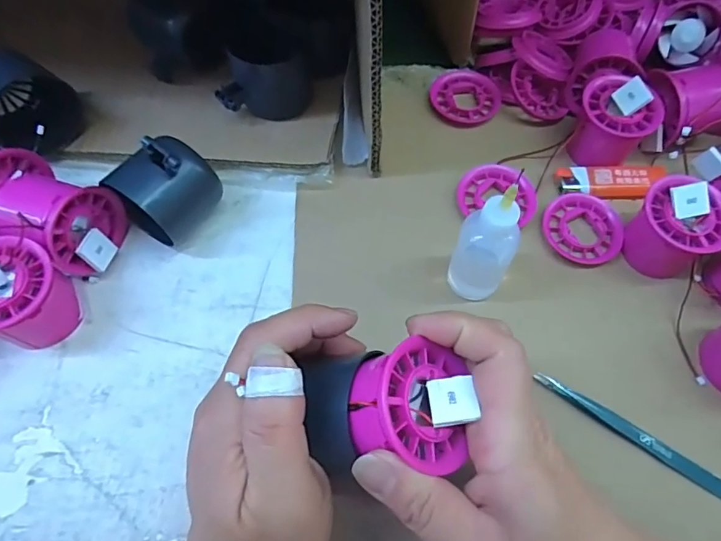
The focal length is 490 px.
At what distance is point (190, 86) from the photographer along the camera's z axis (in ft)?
1.321

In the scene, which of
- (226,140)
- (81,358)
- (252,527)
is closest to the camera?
(252,527)

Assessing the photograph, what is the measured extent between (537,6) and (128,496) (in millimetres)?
462

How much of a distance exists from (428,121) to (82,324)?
0.949ft

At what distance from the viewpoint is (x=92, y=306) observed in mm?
333

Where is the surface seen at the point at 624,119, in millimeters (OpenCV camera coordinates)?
(185, -105, 326)

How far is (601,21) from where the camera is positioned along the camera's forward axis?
0.386 meters

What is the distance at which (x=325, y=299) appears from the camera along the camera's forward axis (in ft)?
1.093

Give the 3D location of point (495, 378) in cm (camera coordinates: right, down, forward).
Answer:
(5.5, 4.3, 19.3)

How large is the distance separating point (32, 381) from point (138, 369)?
59 mm

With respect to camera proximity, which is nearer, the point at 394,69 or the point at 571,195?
the point at 571,195

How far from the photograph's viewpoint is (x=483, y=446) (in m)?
0.189

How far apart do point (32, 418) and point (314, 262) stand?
188mm

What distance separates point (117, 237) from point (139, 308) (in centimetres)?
5.3

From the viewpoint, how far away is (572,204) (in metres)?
0.343

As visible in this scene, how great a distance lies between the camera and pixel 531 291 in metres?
0.318

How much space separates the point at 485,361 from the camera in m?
0.197

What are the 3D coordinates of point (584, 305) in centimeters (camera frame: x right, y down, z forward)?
(15.1, 2.3, 31.5)

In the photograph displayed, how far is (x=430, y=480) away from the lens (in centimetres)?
18.8

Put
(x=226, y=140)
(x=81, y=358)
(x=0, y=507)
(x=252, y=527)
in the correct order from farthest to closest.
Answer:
(x=226, y=140), (x=81, y=358), (x=0, y=507), (x=252, y=527)

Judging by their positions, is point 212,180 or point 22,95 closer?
point 212,180

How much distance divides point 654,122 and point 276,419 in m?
0.319

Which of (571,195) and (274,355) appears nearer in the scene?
(274,355)
